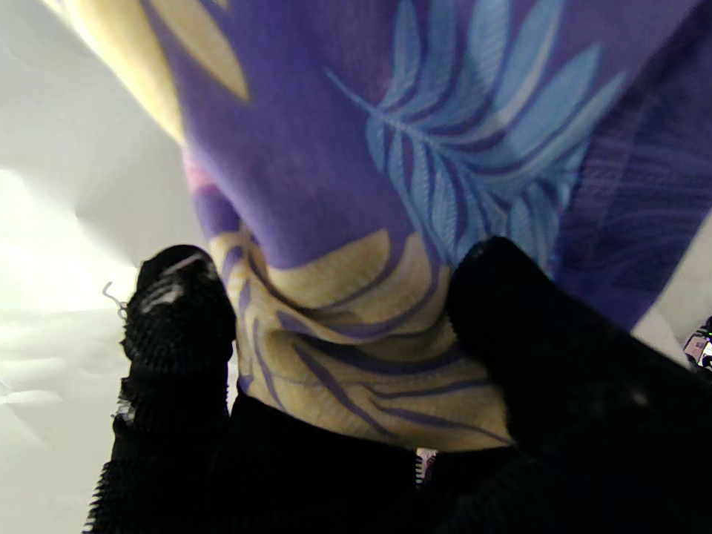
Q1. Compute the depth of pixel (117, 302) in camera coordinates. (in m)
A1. 0.623 metres

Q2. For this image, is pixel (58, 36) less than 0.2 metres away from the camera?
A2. no

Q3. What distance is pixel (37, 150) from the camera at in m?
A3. 0.458 metres

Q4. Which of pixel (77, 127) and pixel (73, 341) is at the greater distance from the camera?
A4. pixel (73, 341)

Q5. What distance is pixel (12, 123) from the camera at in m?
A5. 0.434 metres

